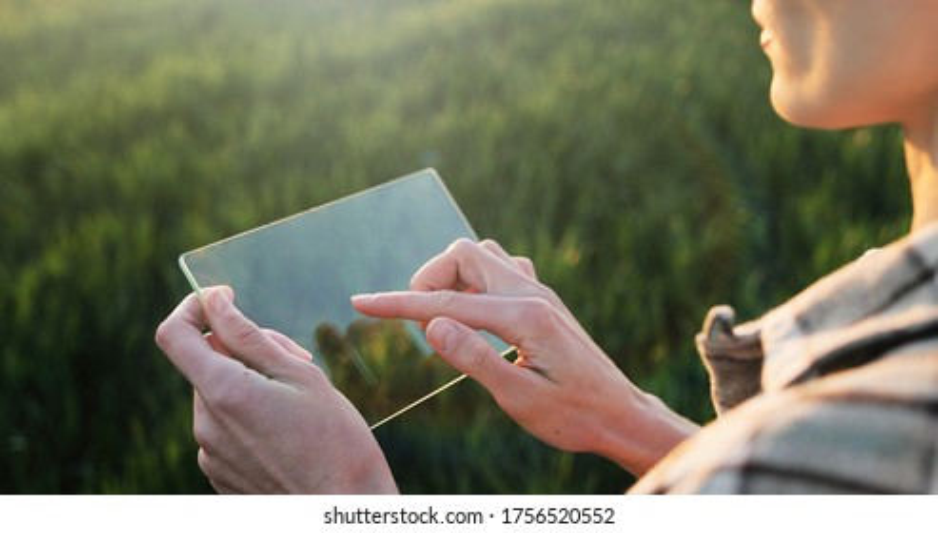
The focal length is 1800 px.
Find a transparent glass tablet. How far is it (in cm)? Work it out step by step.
Pixel: (339, 269)
Edges: (183, 254), (503, 345)
Apparent size = sqrt((503 - 183)**2 + (345 - 254)**2) = 333 px
Actual size ~ 19.5 cm
Distance = focal length * actual size / apparent size = 1800 * 19.5 / 333 = 105.4 cm
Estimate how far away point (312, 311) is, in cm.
103.6
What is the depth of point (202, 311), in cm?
99.1
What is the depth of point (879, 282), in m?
0.72
